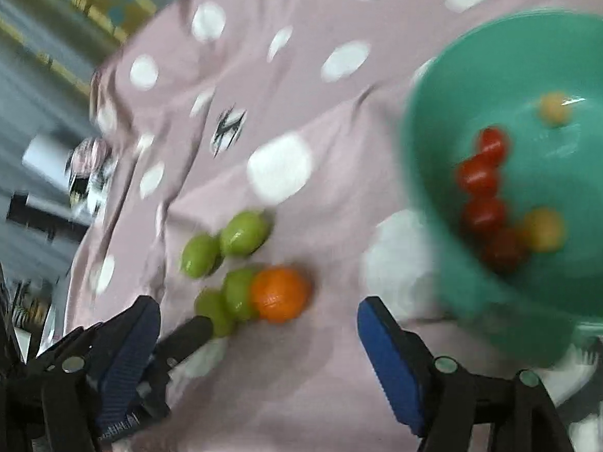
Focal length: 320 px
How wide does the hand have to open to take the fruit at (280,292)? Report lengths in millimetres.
42 millimetres wide.
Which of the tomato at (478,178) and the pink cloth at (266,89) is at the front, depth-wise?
The tomato is closer to the camera.
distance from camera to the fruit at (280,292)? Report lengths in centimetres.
The camera is 21.3 centimetres from the fruit at (280,292).
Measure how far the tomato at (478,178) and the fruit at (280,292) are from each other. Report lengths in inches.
I get 6.0 inches.
